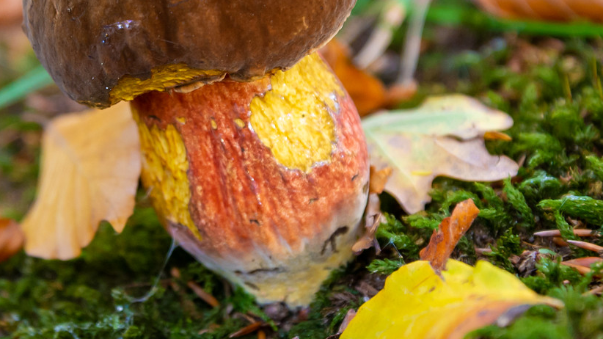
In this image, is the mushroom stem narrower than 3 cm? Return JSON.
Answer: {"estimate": false}
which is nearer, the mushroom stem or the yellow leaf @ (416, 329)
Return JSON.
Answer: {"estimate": "yellow leaf"}
